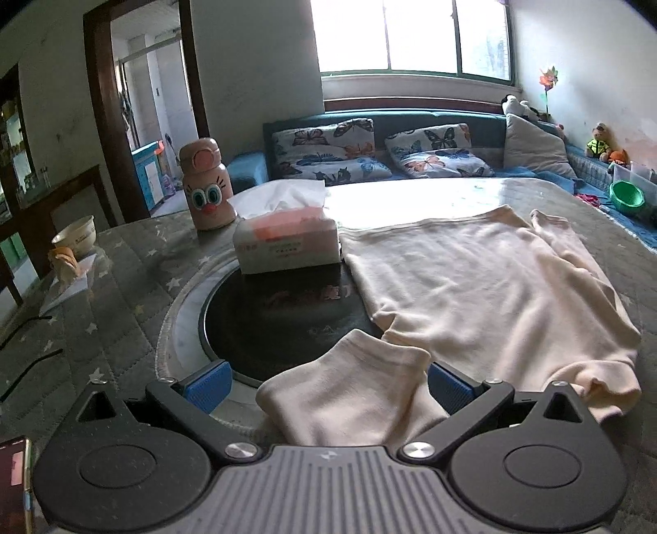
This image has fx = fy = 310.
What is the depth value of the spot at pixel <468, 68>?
About 84.8 inches.

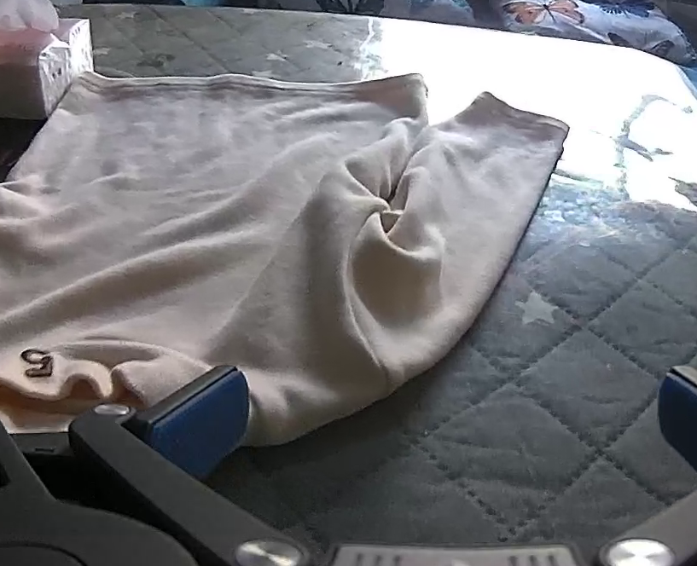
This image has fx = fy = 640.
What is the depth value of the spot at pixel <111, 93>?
About 17.9 inches.

